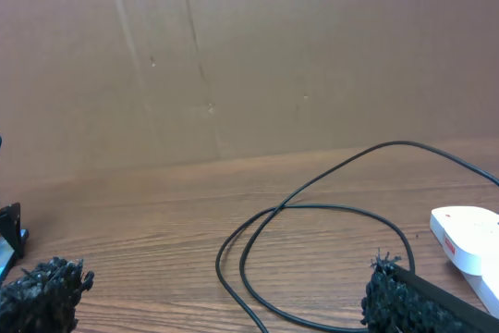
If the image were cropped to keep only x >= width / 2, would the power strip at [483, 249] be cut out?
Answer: No
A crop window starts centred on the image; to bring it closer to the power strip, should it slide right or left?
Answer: Right
